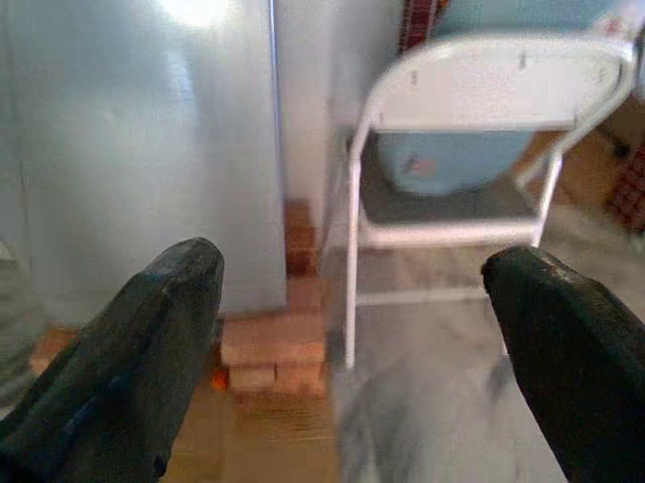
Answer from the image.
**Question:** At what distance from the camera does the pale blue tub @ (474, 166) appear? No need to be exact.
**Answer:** Its depth is about 79 centimeters.

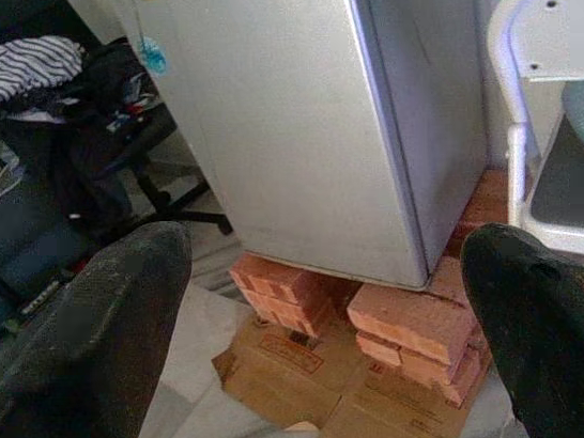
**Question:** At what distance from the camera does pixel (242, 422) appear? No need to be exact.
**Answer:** Its depth is about 97 centimeters.

